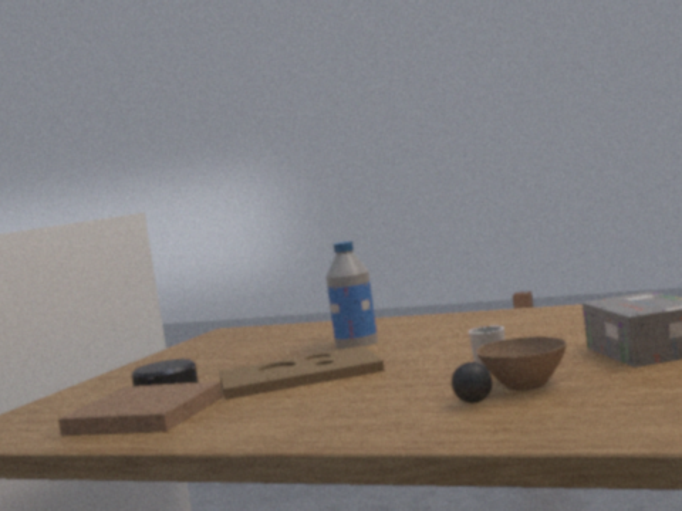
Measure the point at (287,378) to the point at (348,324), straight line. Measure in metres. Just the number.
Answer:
0.219
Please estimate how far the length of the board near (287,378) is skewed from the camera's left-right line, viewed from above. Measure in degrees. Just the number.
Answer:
11
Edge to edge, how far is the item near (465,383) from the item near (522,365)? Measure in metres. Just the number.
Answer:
0.010
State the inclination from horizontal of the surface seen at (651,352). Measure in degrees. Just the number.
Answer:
90
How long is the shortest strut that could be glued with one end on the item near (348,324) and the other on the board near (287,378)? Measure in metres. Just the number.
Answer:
0.065
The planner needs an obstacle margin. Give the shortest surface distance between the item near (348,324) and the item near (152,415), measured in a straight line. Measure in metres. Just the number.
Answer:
0.259
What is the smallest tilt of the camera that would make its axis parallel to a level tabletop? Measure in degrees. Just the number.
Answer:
5
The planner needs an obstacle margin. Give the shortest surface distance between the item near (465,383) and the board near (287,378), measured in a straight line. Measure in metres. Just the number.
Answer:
0.198
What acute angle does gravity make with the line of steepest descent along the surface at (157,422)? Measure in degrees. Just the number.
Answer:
1
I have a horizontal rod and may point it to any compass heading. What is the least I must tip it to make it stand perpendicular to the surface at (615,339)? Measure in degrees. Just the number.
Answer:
0
